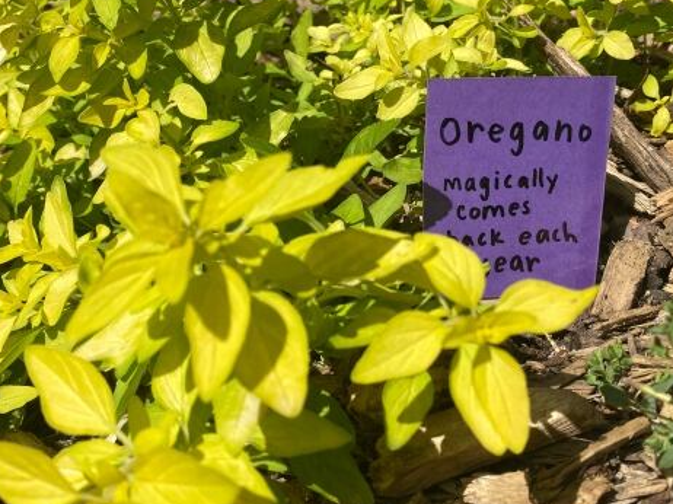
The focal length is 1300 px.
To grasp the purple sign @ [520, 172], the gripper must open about 0.077 m.
